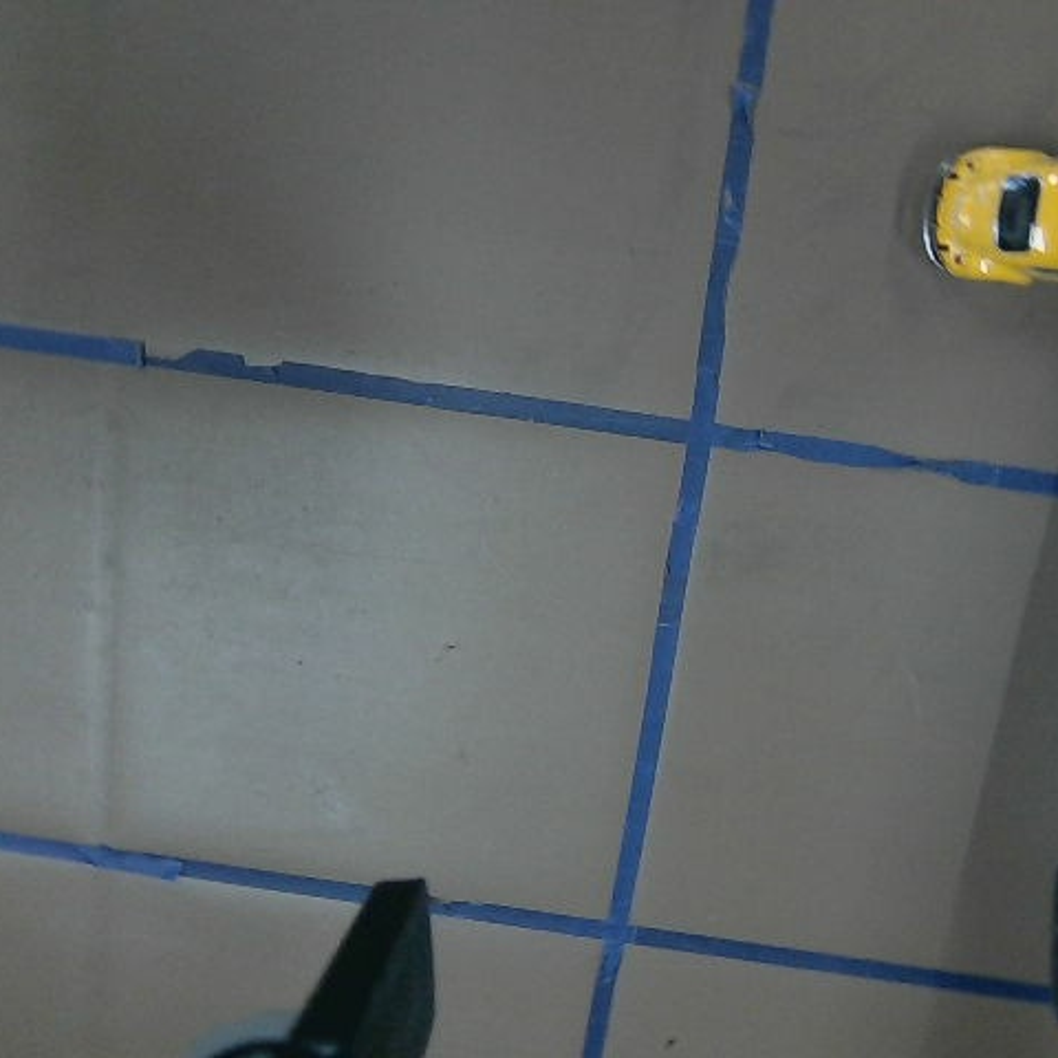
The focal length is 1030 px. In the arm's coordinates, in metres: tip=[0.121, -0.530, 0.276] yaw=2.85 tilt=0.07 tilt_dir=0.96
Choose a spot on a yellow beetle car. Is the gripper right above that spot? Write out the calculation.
Yellow beetle car: at (1015, 214)
Going straight down, the gripper lands at: (702, 548)
Error right in the picture ≈ 0.115 m
Error up in the picture ≈ 0.129 m
Picture right, in the arm's axes = (cos(yaw), sin(yaw)) = (cos(2.85), sin(2.85)) = (-0.958, 0.287)
Picture up, in the arm's axes = (-sin(yaw), cos(yaw)) = (-0.287, -0.958)
Move = error right × picture right + error up × picture up = 0.115 × (-0.958, 0.287) + 0.129 × (-0.287, -0.958) = (-0.147, -0.091) m
Goal = tip + move = (0.121, -0.530) + (-0.147, -0.091) = (-0.026, -0.621) m
Length of the move = √((-0.147)² + (-0.091)²) = 0.173 m
Lined up (within 0.02 m)? 0.173 ≥ 0.02, so no
